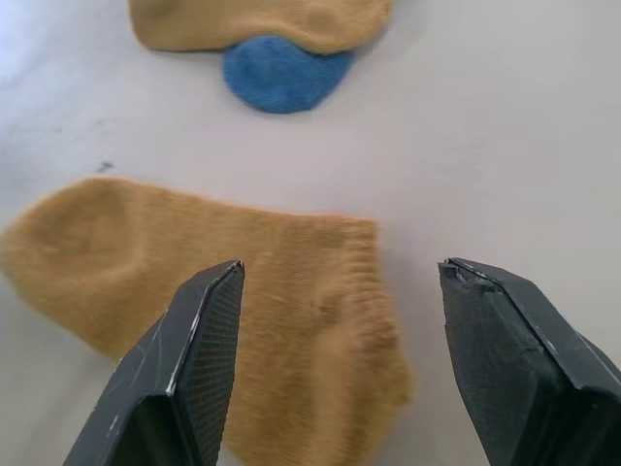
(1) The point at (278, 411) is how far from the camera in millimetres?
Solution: 117 mm
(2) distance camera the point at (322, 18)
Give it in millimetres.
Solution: 213 mm
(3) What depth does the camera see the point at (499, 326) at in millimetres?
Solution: 68 mm
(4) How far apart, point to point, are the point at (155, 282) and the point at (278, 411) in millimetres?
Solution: 66 mm
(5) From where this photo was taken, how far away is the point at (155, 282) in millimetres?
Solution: 144 mm
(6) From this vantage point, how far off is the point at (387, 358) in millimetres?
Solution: 114 mm
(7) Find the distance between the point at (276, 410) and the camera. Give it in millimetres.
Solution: 117 mm
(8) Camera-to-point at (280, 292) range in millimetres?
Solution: 134 mm
